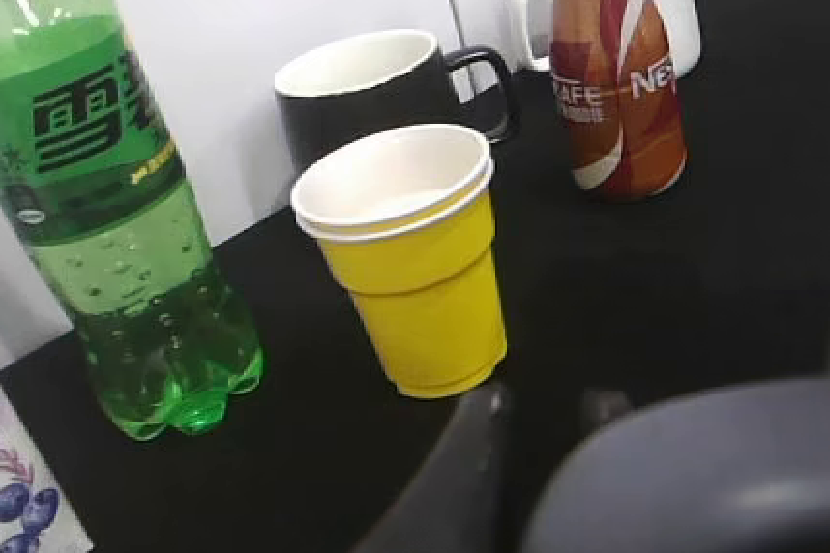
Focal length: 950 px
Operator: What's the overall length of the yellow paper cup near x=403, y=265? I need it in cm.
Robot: 9.9 centimetres
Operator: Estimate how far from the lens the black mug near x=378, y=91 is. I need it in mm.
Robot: 424 millimetres
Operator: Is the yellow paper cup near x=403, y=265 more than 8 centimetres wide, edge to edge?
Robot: no
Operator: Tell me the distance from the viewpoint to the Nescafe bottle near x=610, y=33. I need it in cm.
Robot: 41.5 centimetres
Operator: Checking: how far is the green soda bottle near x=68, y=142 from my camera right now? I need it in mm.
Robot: 300 millimetres
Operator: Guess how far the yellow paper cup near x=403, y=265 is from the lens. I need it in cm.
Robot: 31.4 centimetres
